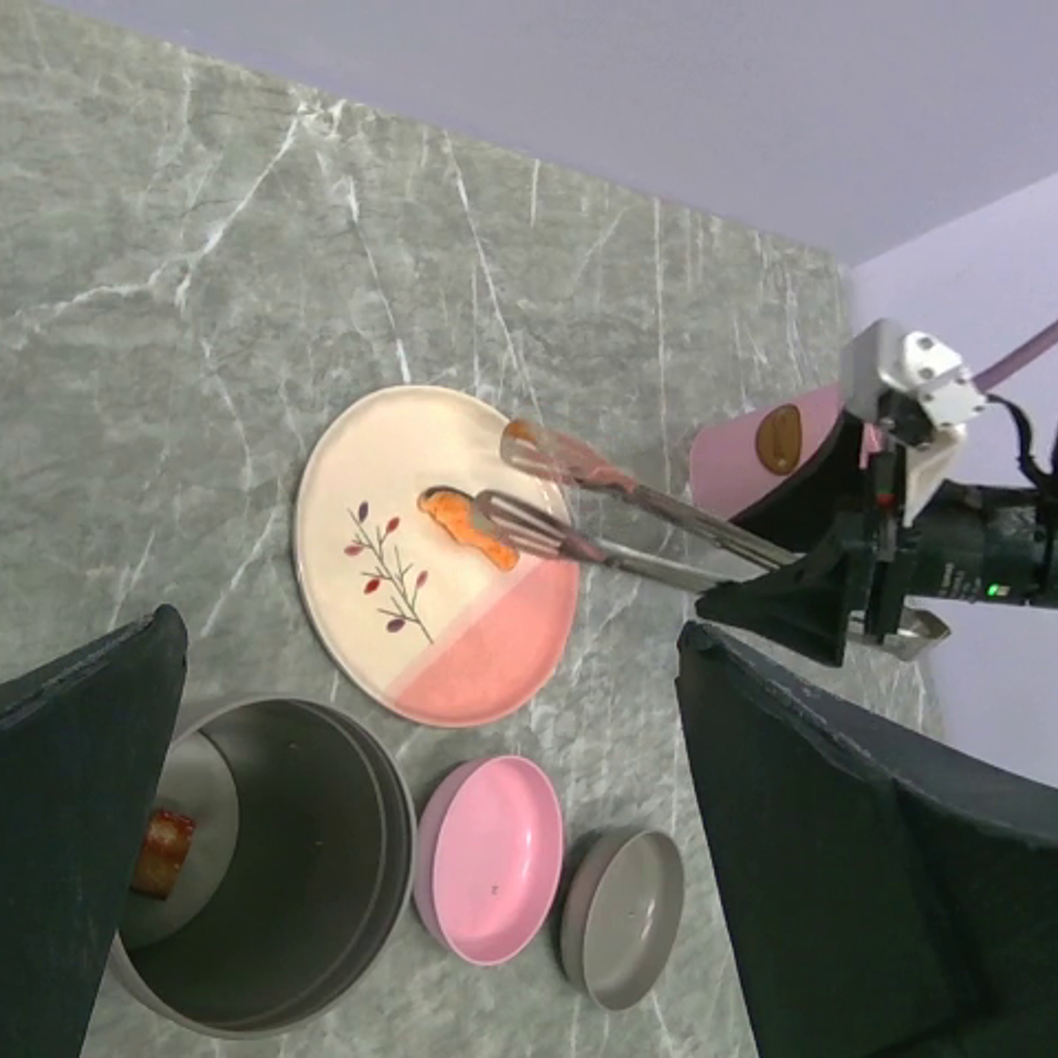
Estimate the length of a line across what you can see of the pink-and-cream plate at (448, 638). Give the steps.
True span ≈ 20.7 cm
Edges: (408, 387), (460, 725)
Apparent span = √((460 - 408)² + (725 - 387)²) = 342 px
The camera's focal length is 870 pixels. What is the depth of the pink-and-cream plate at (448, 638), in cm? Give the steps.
Depth = focal length · true span / apparent span = 870 · 20.7 / 342 = 52.7 cm
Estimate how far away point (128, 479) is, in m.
0.424
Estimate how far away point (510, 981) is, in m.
0.503
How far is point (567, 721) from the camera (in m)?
0.573
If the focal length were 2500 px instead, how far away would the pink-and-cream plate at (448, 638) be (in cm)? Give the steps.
Depth = focal length · true span / apparent span = 2500 · 20.7 / 342 = 151.3 cm
